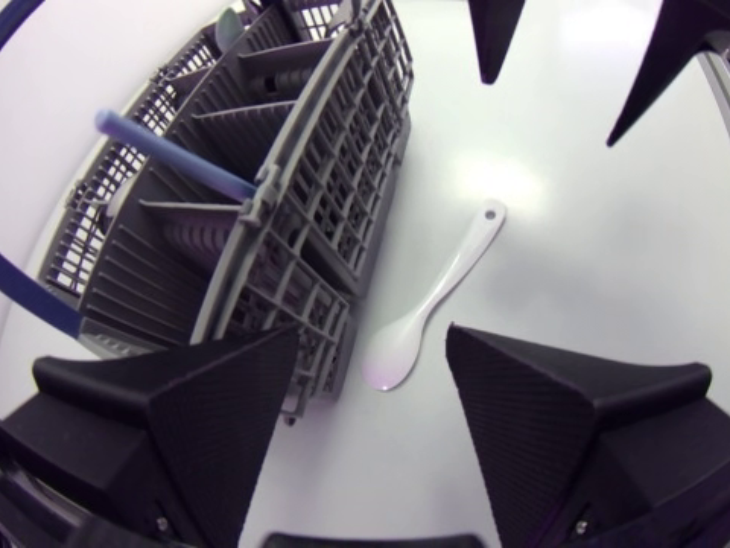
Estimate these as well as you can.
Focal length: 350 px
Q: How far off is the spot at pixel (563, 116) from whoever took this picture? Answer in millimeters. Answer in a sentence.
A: The camera is separated from the spot at pixel (563, 116) by 214mm.
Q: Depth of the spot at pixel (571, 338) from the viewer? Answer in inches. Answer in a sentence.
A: The camera is separated from the spot at pixel (571, 338) by 6.3in.
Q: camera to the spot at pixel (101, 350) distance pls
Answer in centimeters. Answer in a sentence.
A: The distance from the camera to the spot at pixel (101, 350) is 11.8cm.
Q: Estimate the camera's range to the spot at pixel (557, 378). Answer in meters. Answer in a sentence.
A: From the viewpoint of this photo, the spot at pixel (557, 378) is 0.051m away.
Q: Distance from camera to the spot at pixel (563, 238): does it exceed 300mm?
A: no
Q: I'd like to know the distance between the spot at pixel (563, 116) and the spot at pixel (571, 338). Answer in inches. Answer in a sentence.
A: The direct distance between the spot at pixel (563, 116) and the spot at pixel (571, 338) works out to 6.7in.
